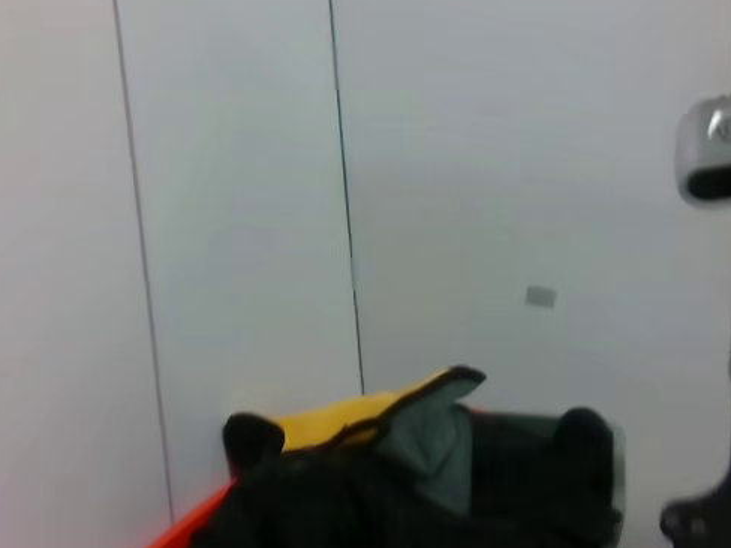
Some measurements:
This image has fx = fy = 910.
Is the spot at (454, 539) nearer the camera than the spot at (665, 20) is?
yes
i need the depth for the grey panelled wall at (448, 123)
947 mm
At what distance from the camera does the spot at (364, 11) appear?
939 mm
distance from camera to the spot at (285, 184)?
812 mm
Could you check if the spot at (198, 154) is closer to the camera than 1200 mm?
yes
What's the distance from my viewpoint to the spot at (51, 177)?
500 mm
